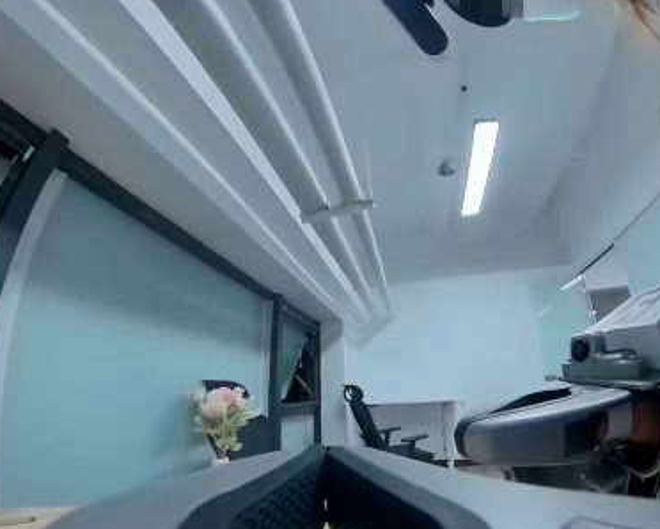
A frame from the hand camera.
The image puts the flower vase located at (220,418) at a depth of 0.6 meters.
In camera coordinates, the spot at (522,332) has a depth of 2.9 meters.
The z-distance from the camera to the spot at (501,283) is 3.3 meters.
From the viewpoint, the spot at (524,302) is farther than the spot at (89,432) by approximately 2.5 meters.
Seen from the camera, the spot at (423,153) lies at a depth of 2.7 meters.
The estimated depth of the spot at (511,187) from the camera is 3.1 meters.
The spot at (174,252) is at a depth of 1.3 meters.
